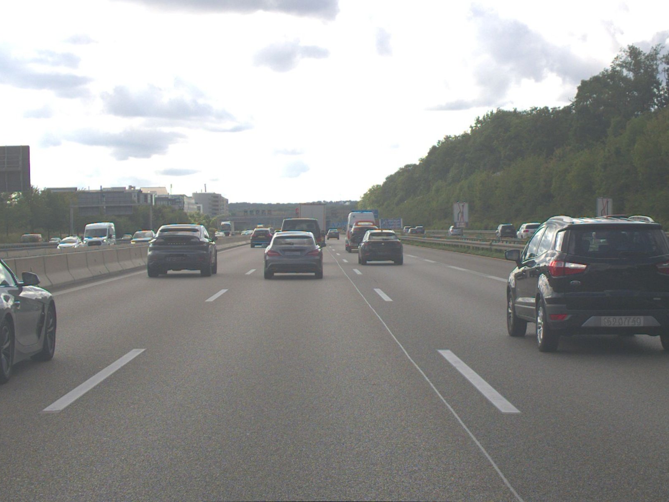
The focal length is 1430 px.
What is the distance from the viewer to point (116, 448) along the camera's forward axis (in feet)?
32.7

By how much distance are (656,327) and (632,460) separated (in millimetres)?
6542

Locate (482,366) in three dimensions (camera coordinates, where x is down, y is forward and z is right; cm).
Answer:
(124, 1547, 160)

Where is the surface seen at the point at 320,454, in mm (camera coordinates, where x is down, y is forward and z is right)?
(1356, 9644, -94)

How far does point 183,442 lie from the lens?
10.1 m

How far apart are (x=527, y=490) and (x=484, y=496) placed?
0.29 meters

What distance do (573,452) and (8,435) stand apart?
13.4 feet

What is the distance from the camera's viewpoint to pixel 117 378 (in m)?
14.3

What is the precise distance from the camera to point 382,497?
8.08 metres

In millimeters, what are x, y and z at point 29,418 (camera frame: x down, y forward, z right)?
(1301, 11164, -2380)

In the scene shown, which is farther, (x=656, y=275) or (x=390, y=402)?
(x=656, y=275)

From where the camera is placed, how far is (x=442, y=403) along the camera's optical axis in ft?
40.1

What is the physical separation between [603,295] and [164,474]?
25.9ft

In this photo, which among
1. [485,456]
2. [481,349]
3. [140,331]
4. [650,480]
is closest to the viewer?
[650,480]

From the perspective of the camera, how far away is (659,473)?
882 centimetres

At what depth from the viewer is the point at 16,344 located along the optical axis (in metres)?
13.9

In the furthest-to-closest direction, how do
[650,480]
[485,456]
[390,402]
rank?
[390,402] → [485,456] → [650,480]

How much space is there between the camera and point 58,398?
1278 centimetres

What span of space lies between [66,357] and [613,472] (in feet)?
29.8

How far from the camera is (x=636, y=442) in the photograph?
10105 mm

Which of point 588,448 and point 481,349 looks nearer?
point 588,448

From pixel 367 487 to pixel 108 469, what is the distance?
175 centimetres

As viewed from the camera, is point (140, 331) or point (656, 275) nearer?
point (656, 275)
